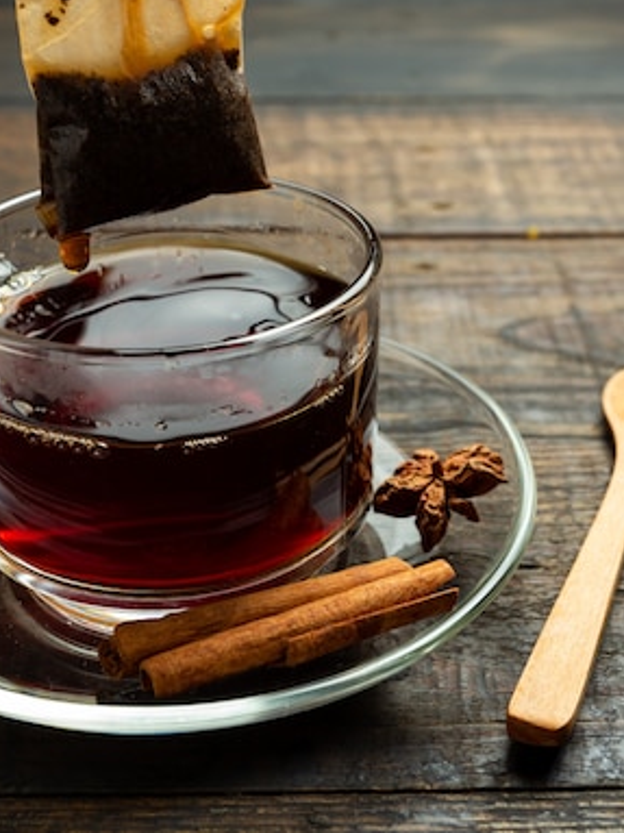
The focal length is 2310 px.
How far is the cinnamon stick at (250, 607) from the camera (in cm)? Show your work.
Edge pixels: (103, 672), (396, 558)
Real size ~ 6.1 cm
Size in the image = sqrt((396 - 103)**2 + (672 - 558)**2) = 314 px
Depth = focal length * real size / size in the image = 2310 * 6.1 / 314 = 44.9 cm
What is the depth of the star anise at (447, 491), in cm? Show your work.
Edge pixels: (499, 453), (422, 550)
Real size ~ 2.6 cm
Size in the image = sqrt((499 - 422)**2 + (550 - 453)**2) = 124 px
Depth = focal length * real size / size in the image = 2310 * 2.6 / 124 = 48.4 cm
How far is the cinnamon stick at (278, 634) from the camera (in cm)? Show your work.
Edge pixels: (144, 684), (456, 577)
Real size ~ 6.3 cm
Size in the image = sqrt((456 - 144)**2 + (684 - 577)**2) = 330 px
Depth = focal length * real size / size in the image = 2310 * 6.3 / 330 = 44.1 cm
